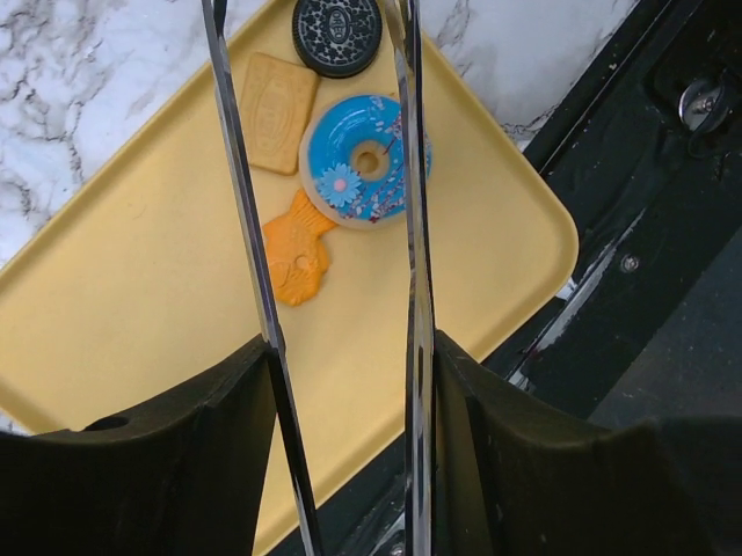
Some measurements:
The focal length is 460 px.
To move the yellow plastic tray near (128, 298) farther from the middle of the picture, which way would it have to go, right or left?
Left
If y coordinates were measured upward from the bottom edge of the photo, which of the blue doughnut or the orange biscuit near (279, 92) would have the smaller y?
The blue doughnut
